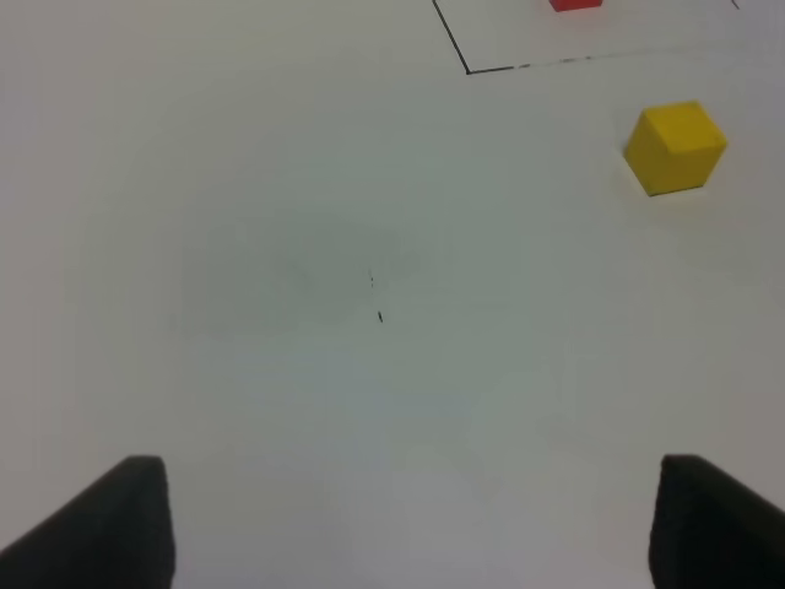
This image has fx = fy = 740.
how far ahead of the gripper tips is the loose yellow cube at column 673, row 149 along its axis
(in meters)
Approx. 0.339m.
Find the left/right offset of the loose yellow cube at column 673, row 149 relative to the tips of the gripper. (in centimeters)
Right 16.1cm.
